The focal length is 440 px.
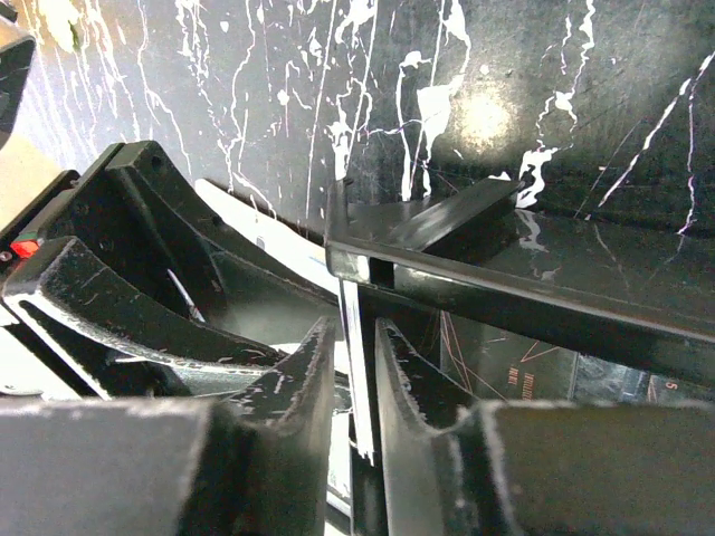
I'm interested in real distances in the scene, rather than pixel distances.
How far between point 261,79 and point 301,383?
0.170m

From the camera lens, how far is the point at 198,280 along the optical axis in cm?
18.2

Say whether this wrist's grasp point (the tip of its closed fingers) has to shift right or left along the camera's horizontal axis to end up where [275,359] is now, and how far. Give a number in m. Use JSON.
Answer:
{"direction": "left", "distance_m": 0.029}

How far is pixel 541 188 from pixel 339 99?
92mm

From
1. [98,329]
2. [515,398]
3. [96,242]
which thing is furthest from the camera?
[515,398]

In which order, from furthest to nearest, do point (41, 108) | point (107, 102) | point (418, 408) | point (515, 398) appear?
point (41, 108) → point (107, 102) → point (515, 398) → point (418, 408)

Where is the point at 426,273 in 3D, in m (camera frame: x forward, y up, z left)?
(0.097, 0.000, -0.014)

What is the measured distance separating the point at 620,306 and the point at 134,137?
12.54 inches

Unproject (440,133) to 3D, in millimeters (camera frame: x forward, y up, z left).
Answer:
(164, 52, -30)

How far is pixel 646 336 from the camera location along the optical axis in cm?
7.9

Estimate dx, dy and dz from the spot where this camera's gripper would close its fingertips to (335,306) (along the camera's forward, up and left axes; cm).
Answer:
(3.3, 0.5, 0.9)

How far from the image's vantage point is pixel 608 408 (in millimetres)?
34

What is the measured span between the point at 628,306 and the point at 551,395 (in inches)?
3.61

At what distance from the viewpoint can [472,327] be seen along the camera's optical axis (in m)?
0.173

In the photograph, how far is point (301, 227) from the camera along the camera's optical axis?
0.756 feet

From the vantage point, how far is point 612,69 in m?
0.124

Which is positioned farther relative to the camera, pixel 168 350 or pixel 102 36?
pixel 102 36

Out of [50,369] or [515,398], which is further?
[515,398]

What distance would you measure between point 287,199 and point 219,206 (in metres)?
0.060

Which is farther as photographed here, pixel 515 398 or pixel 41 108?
pixel 41 108

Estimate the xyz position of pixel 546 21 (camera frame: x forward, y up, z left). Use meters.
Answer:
(0.130, 0.075, -0.056)

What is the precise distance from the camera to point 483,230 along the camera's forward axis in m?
0.127

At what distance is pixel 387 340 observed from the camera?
0.388 ft

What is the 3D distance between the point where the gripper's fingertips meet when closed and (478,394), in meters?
0.069

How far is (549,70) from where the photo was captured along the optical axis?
0.134 m

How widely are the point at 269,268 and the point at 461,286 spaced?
4.16 inches

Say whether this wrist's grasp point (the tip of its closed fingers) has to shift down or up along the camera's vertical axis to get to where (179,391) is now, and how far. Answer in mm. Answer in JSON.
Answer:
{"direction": "down", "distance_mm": 24}
